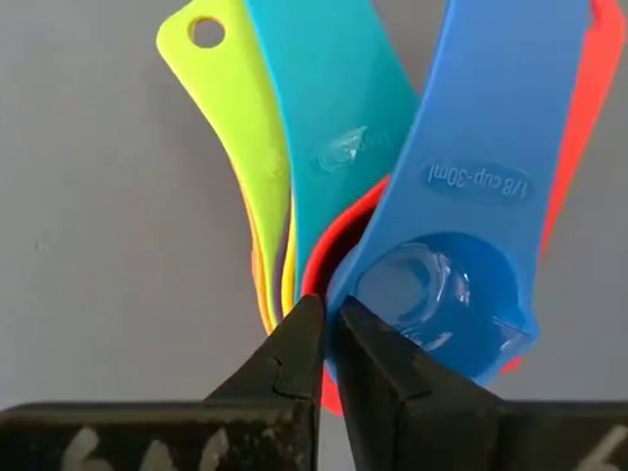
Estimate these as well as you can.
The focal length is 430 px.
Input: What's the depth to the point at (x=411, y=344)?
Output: Around 3.1 in.
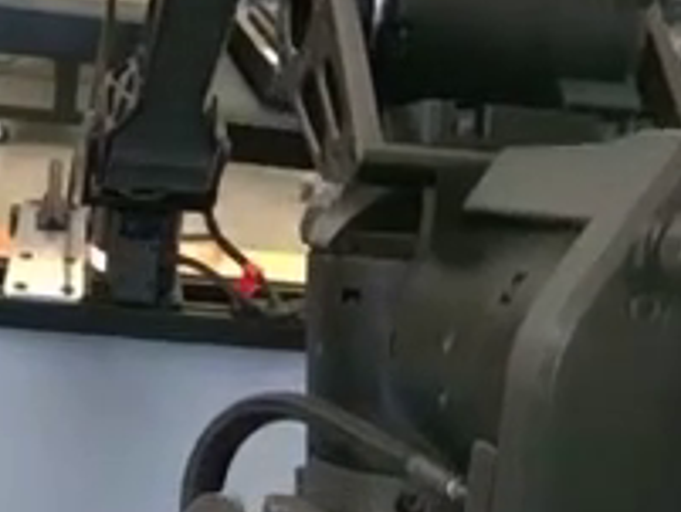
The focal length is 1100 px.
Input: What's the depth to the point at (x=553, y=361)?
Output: Around 6.4 in.
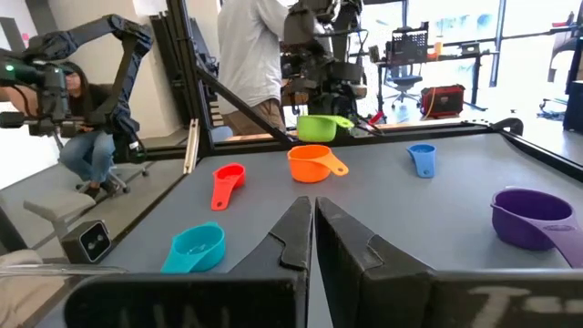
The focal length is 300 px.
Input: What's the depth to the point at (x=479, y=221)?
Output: Around 16.7 in.
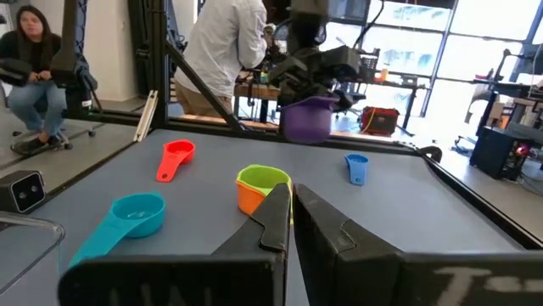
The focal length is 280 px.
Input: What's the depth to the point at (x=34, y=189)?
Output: Around 14.5 in.
